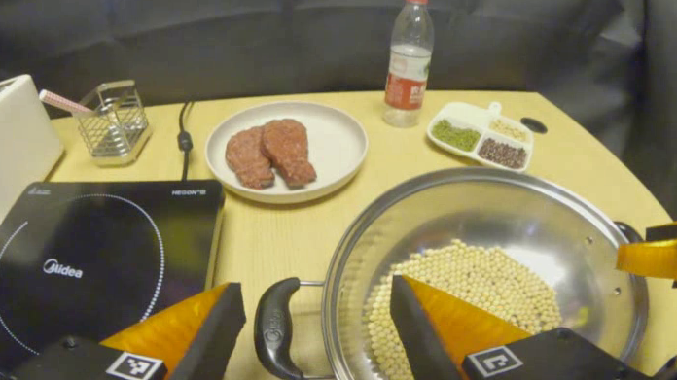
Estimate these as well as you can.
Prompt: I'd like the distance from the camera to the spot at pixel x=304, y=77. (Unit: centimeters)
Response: That's 56.1cm.

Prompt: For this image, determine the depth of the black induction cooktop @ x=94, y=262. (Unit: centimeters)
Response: 21.2cm.

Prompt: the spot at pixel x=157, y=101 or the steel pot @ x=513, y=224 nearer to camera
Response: The steel pot @ x=513, y=224 sits closer.

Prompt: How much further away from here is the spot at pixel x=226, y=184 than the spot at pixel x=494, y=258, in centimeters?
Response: 6.1cm, approximately.

